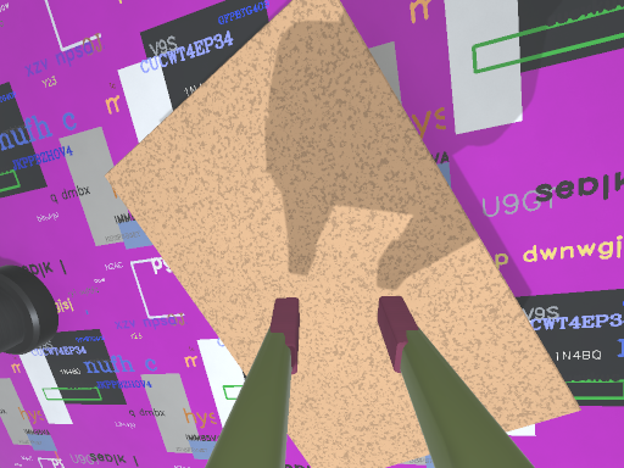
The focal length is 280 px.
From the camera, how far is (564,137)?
0.164 meters

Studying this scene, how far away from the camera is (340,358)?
0.148 meters

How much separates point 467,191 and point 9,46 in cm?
36.9

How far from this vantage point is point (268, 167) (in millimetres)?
132

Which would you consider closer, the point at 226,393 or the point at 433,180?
the point at 433,180

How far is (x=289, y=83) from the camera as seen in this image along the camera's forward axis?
0.122 m

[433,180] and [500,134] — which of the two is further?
[500,134]

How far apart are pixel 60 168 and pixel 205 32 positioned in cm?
17.3

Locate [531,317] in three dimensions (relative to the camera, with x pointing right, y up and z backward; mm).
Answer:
(151, -57, -191)

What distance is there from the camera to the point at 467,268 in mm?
125

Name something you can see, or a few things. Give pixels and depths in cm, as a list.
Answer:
- box [333, 235]: 13.4 cm

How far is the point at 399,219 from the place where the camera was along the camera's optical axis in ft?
0.413

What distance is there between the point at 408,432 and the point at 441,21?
0.766ft

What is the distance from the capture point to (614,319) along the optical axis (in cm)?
18.1

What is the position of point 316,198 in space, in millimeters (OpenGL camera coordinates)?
(2, 17, -131)

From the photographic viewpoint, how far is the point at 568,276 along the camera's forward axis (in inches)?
7.10

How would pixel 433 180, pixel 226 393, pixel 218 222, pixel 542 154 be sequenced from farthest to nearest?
pixel 226 393 > pixel 542 154 > pixel 218 222 > pixel 433 180

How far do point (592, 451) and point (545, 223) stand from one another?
0.178 meters
